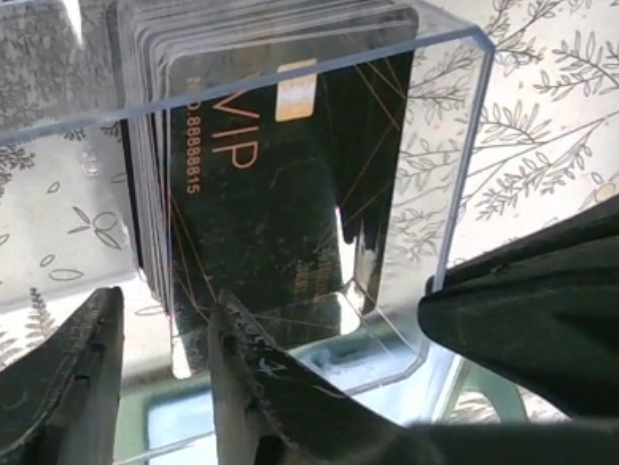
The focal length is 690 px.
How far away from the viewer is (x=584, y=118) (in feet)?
0.851

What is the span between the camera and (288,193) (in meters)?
0.152

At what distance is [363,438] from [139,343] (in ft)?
0.531

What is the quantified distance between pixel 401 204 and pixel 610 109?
131 millimetres

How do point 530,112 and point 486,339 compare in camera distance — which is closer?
point 486,339

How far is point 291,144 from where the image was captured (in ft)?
0.474

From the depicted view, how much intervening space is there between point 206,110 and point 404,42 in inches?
1.56

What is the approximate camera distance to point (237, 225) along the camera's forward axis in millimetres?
152

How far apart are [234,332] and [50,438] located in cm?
5.0

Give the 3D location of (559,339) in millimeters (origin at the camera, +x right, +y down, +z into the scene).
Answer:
(49, 21, 150)

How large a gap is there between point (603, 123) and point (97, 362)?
8.75 inches

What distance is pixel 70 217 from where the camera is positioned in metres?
0.182

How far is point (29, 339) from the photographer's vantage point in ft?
0.659

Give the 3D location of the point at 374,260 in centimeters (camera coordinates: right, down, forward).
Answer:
(1.5, 0.7, 17.7)

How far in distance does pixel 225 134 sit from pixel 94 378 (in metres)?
0.061

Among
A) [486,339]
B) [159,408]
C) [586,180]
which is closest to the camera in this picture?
[486,339]

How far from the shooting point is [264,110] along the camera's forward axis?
0.136 metres

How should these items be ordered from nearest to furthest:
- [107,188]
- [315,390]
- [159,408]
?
1. [315,390]
2. [107,188]
3. [159,408]

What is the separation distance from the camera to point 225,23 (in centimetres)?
13.3

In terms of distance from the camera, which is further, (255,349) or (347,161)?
(347,161)

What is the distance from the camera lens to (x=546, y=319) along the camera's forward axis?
147 mm

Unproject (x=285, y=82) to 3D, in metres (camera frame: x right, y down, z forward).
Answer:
(-0.005, -0.029, 0.134)

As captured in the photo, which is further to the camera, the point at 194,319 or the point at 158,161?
the point at 194,319
